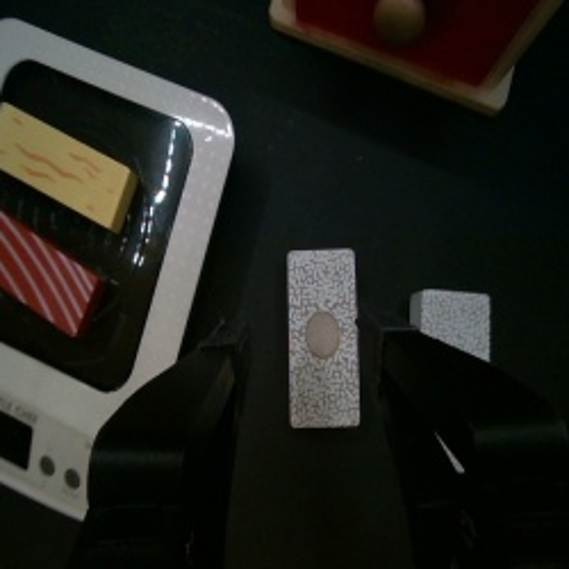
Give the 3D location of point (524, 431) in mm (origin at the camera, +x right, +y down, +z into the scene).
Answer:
(48, 22, 70)

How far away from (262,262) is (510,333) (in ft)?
0.473

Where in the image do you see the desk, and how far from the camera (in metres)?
[246,130], 0.215 metres

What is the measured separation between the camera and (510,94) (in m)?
0.215

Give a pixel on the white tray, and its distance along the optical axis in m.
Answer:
(196,244), 0.178 m

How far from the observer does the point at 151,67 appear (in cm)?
21.9

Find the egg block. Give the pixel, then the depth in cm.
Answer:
[326,335], 17.3 cm

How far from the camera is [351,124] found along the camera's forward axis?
0.701ft

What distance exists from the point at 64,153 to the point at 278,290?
122mm

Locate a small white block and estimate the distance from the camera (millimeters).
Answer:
(458,319), 182 millimeters

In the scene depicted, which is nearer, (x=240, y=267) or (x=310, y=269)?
(x=310, y=269)

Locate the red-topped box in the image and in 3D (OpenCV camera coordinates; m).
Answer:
(408,21), at (0.057, -0.091, 0.163)

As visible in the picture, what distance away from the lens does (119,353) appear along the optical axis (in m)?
0.177

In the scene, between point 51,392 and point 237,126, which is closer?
point 51,392

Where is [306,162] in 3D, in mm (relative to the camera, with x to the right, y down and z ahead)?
(13, -54, 212)

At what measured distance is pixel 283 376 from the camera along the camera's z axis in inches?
7.90

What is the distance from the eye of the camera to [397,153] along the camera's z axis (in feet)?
0.694

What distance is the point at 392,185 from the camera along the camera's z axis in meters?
0.210

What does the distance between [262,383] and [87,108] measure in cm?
14.7

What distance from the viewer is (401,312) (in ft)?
0.664

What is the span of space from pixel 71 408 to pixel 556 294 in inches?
10.48
